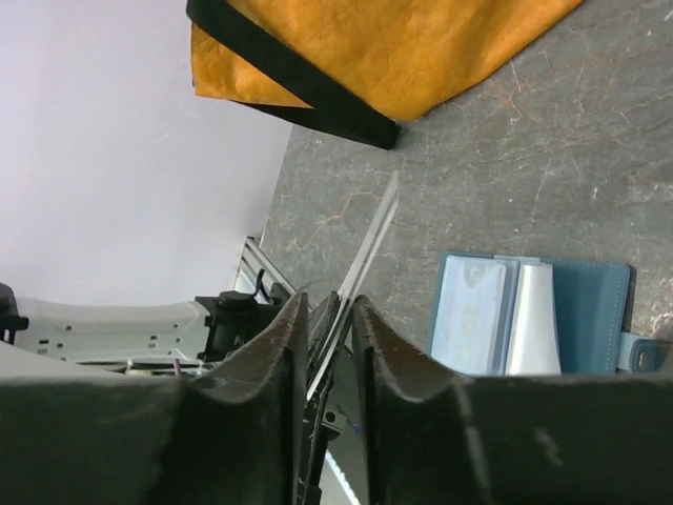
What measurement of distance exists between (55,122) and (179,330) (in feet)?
1.473

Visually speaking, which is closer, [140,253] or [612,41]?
[612,41]

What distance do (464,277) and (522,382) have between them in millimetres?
327

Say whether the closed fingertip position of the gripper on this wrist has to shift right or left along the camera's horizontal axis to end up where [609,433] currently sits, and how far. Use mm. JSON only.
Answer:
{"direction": "right", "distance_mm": 23}

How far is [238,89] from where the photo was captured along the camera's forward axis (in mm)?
408

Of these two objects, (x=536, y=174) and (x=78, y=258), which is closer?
(x=536, y=174)

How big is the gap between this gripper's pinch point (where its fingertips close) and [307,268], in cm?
47.2

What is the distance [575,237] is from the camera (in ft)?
0.925

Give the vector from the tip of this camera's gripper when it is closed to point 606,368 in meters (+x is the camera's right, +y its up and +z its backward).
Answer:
(0.167, -0.052, -0.098)

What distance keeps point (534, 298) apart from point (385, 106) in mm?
229

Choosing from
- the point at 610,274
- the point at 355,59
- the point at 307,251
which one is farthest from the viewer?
the point at 307,251

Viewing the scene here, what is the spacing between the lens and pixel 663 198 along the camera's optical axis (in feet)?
0.792

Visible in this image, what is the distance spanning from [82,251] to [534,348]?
764 mm

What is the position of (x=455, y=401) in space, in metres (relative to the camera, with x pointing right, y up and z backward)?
(0.012, -0.015, -0.041)

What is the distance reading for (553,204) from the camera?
0.300 m

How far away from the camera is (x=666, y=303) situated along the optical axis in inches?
9.16

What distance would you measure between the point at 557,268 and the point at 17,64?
78.2 centimetres

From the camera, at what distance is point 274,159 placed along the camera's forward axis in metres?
0.844

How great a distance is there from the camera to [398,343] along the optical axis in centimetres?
9.7

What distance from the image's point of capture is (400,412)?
6.4 centimetres

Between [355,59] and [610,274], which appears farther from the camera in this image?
[355,59]

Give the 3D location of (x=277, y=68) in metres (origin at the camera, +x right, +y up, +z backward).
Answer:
(-0.051, 0.163, -0.361)

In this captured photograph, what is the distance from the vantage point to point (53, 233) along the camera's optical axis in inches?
28.24

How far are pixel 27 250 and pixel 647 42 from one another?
869 mm

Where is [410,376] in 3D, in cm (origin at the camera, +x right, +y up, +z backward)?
(1.4, -2.3, -7.7)

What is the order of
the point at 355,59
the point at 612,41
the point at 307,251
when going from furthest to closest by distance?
the point at 307,251
the point at 355,59
the point at 612,41

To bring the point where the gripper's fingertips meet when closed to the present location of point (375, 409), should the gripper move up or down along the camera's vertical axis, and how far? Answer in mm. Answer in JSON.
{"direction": "down", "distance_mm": 19}
